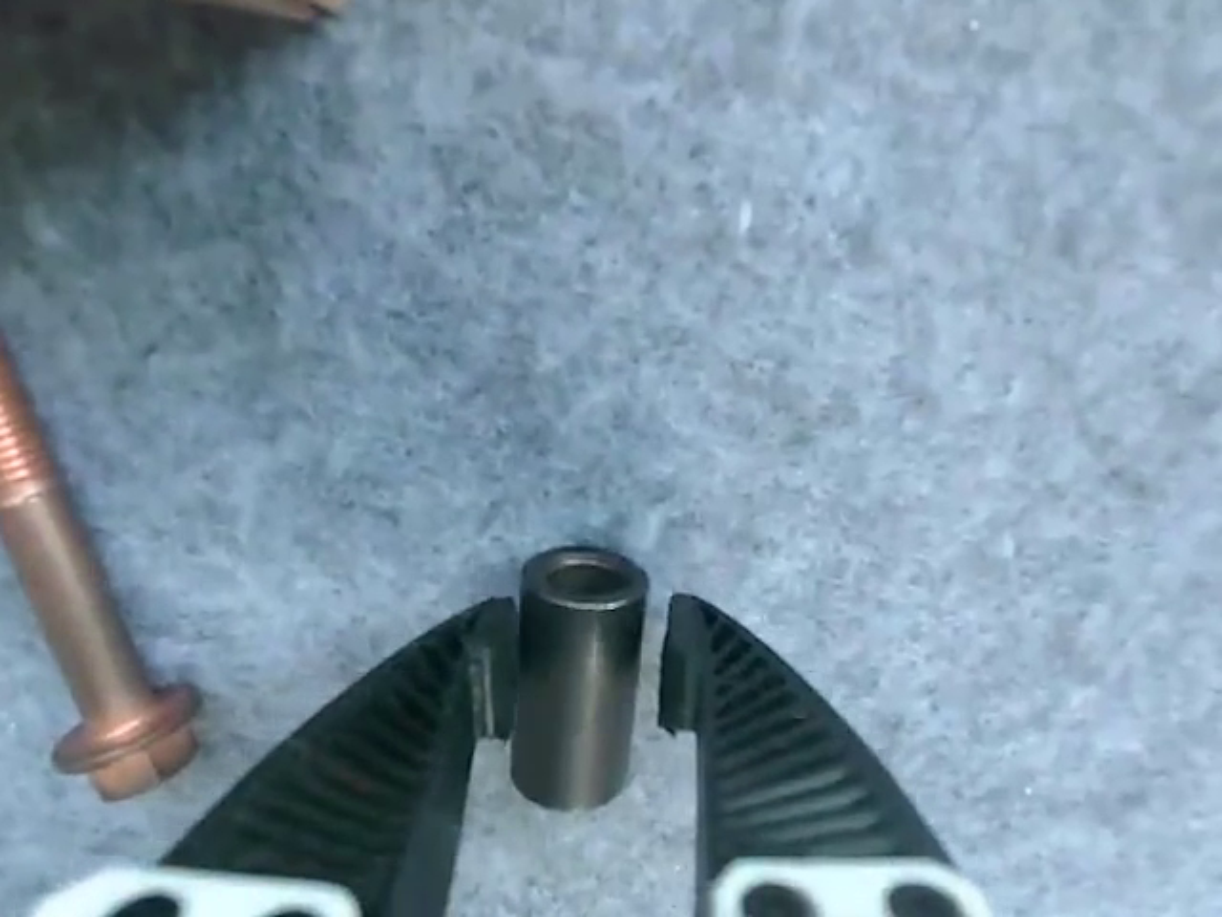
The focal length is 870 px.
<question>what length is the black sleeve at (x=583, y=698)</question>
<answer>The longest side of the black sleeve at (x=583, y=698) is approximately 3.5 centimetres.</answer>
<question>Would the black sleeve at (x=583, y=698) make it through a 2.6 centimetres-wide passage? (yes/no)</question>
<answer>yes</answer>
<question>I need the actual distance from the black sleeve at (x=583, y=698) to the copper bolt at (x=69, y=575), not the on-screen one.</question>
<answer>A string stretched from the black sleeve at (x=583, y=698) to the copper bolt at (x=69, y=575) would measure 7.2 centimetres.</answer>
